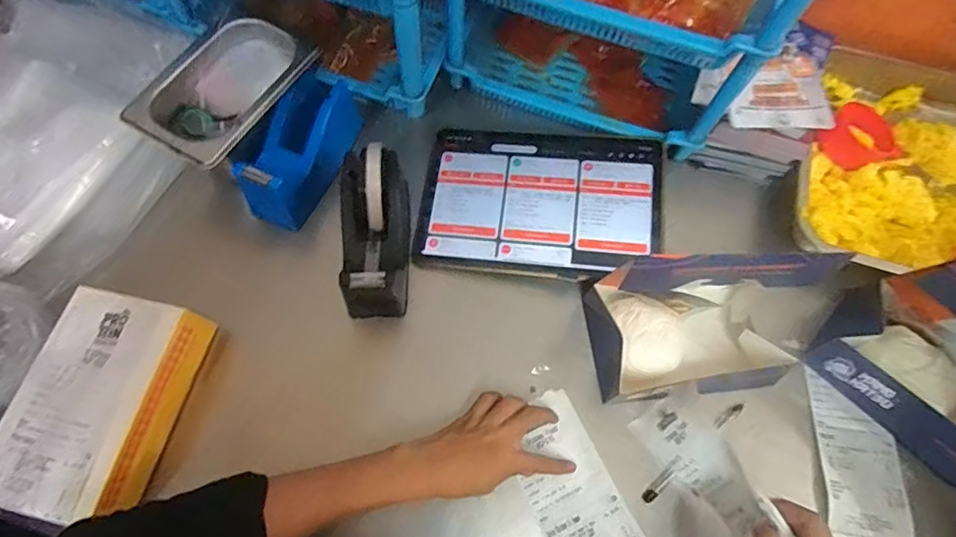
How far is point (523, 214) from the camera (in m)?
0.541
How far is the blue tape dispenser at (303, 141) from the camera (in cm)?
54.5
